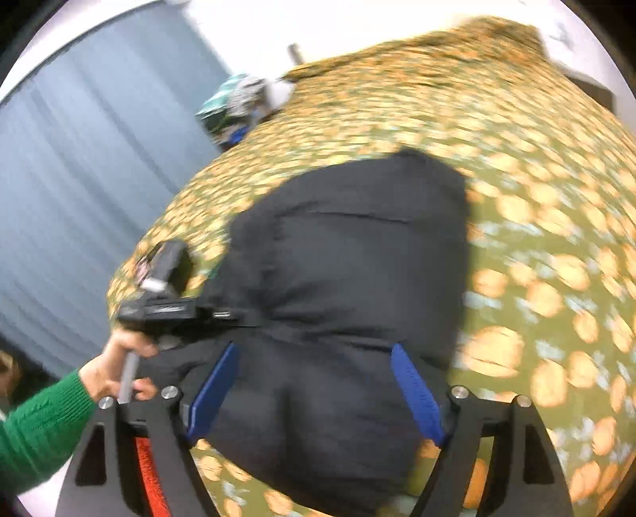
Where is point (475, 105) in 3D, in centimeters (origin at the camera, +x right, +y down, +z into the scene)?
(45.3, -47.5, 44.8)

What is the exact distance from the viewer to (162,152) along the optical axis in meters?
1.472

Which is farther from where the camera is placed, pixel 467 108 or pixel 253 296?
pixel 467 108

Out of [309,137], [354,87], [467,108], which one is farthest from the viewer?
[354,87]

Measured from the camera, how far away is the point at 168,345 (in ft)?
0.698

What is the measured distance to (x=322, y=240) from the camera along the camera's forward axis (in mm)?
209

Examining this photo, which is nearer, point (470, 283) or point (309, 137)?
point (470, 283)

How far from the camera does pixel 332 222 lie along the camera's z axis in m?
0.214

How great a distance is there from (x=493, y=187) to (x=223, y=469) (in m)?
0.509

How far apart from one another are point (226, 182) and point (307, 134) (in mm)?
357

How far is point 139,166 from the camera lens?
136.7cm

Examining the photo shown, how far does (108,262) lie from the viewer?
1.310m

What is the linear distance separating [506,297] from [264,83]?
96.63 inches

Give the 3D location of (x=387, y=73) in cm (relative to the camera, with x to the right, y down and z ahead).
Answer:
(37.8, -103.2, 89.5)

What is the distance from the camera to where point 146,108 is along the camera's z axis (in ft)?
4.040

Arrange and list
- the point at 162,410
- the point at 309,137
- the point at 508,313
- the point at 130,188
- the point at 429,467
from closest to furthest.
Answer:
the point at 162,410
the point at 429,467
the point at 508,313
the point at 309,137
the point at 130,188

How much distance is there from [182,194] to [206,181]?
129mm

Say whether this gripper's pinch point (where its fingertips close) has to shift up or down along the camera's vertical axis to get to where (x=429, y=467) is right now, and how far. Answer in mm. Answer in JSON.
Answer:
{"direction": "down", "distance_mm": 112}

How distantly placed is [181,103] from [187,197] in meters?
1.369

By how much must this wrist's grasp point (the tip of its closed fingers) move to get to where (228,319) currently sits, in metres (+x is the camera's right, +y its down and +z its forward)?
(-0.079, 0.004, 0.084)

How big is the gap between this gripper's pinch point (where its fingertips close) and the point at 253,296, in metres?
0.113

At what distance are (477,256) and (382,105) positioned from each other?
0.758 metres

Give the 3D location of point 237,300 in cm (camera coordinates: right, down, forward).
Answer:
(-7.6, 2.5, 23.4)

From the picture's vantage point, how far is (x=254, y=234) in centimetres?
23.6

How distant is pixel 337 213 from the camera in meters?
0.217

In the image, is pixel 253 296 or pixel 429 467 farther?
pixel 253 296

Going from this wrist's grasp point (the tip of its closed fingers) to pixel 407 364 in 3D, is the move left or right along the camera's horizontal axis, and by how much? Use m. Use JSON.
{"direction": "right", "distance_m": 0.040}
